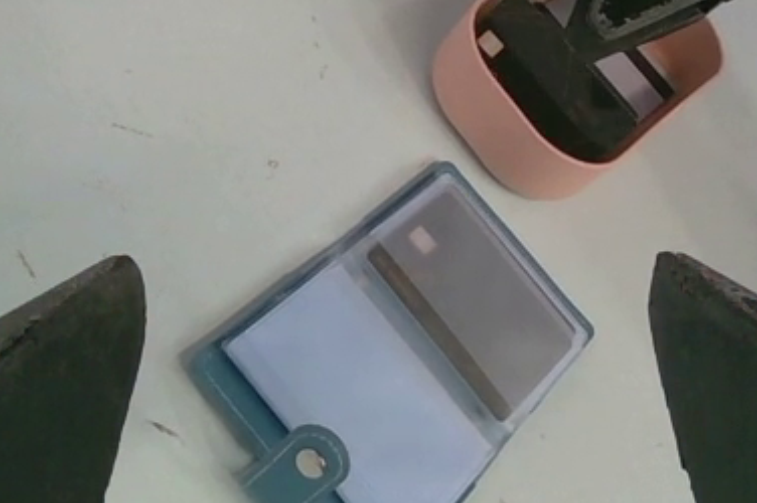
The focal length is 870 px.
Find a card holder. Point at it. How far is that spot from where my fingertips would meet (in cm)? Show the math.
Where the fingertips would meet: at (395, 275), depth ~ 14.9 cm
Card holder: at (379, 371), depth ~ 32.0 cm
Forward = object depth - fingertip depth = 32.0 - 14.9 = 17.1 cm
Right of the fingertips ~ -0.8 cm
Down from the fingertips ~ 5.6 cm
Distance = sqrt(forward**2 + right**2 + down**2) = sqrt(17.1**2 + (-0.8)**2 + 5.6**2) = 18.0 cm
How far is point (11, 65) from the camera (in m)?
0.32
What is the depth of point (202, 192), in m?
0.33
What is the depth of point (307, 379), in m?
0.30
